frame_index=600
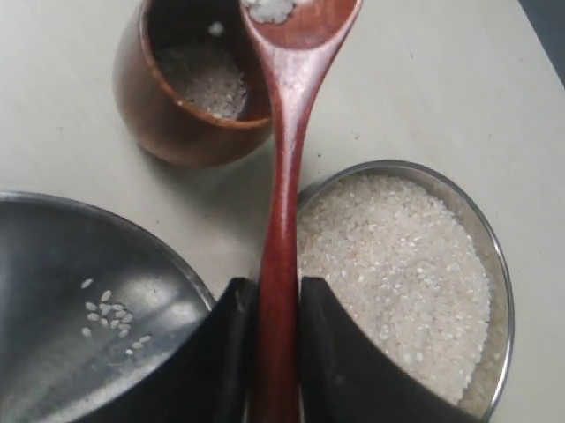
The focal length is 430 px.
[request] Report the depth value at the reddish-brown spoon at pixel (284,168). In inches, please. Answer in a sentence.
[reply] The depth at the reddish-brown spoon at pixel (284,168) is 4in.
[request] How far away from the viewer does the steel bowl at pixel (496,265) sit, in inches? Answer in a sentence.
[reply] Along the camera's viewing axis, the steel bowl at pixel (496,265) is 9in out.
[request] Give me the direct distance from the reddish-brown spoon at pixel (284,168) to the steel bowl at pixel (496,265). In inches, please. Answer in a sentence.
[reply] The reddish-brown spoon at pixel (284,168) and the steel bowl at pixel (496,265) sit about 6in from each other.
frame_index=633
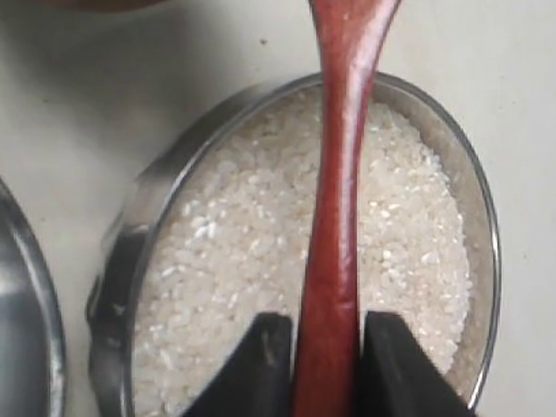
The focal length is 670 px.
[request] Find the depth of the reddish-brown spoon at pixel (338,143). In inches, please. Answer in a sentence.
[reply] Looking through the camera, the reddish-brown spoon at pixel (338,143) is about 4in away.
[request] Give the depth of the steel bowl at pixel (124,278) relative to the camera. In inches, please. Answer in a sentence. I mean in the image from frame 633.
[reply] The estimated depth of the steel bowl at pixel (124,278) from the camera is 6in.
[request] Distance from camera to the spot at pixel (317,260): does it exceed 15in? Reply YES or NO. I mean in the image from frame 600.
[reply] NO.
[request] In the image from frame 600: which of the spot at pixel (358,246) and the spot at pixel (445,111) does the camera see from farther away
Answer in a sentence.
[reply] Between the spot at pixel (445,111) and the spot at pixel (358,246), the one that lies farther from the camera is the spot at pixel (445,111).
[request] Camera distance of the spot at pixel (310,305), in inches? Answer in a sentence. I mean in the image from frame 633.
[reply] The camera sees the spot at pixel (310,305) at a depth of 4in.
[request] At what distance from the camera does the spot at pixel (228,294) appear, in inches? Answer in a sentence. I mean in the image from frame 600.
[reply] Along the camera's viewing axis, the spot at pixel (228,294) is 4in out.
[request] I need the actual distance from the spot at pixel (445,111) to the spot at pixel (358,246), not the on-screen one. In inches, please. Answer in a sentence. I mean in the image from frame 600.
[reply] Taking depth into account, the spot at pixel (445,111) and the spot at pixel (358,246) are 7in apart.
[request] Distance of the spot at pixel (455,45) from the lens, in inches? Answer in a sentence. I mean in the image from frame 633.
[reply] The depth of the spot at pixel (455,45) is 12in.
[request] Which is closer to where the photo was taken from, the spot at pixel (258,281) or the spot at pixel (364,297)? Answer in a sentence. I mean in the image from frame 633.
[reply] The nearer to the camera, of the spot at pixel (258,281) and the spot at pixel (364,297), is the spot at pixel (258,281).
